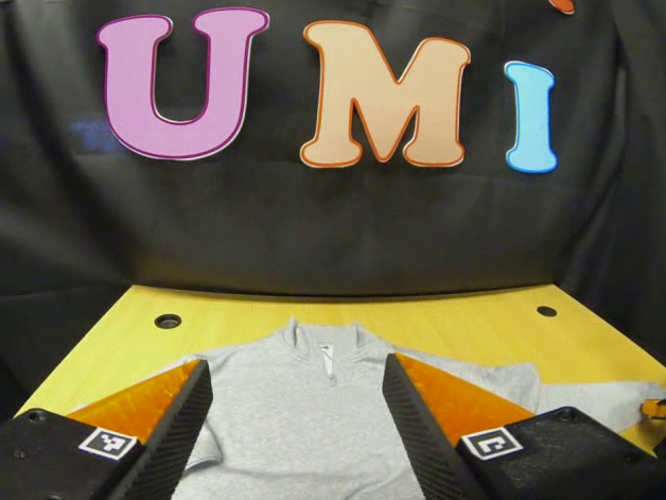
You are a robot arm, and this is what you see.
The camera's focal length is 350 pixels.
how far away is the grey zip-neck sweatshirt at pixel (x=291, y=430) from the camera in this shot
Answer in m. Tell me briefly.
0.36 m, roughly.
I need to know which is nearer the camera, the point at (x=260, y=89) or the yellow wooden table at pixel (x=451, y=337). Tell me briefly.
The closer one is the point at (x=260, y=89).
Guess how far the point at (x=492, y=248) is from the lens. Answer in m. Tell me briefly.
Roughly 0.68 m from the viewpoint.
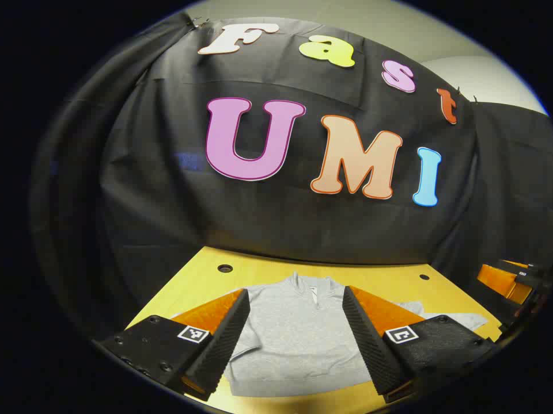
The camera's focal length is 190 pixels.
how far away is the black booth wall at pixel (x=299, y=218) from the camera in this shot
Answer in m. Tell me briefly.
0.58 m, roughly.
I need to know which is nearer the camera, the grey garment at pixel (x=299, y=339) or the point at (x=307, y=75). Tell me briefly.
The closer one is the grey garment at pixel (x=299, y=339).
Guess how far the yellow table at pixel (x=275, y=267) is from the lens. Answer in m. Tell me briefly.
Roughly 0.60 m from the viewpoint.
